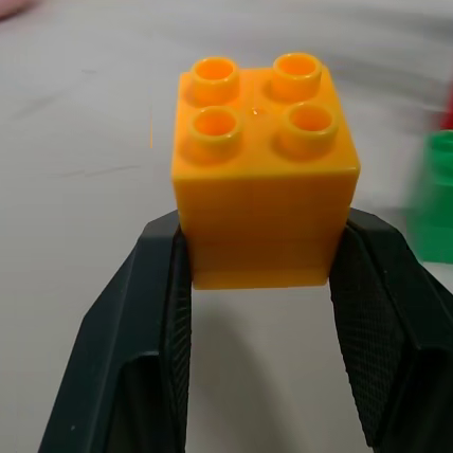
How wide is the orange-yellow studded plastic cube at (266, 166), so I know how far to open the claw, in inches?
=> 1.3 inches
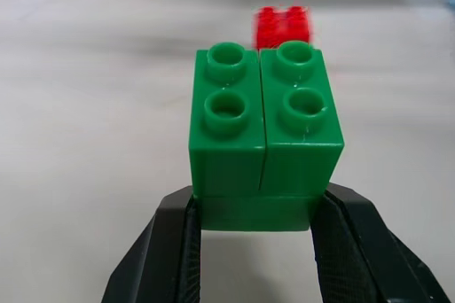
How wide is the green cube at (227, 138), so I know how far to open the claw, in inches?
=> 0.6 inches
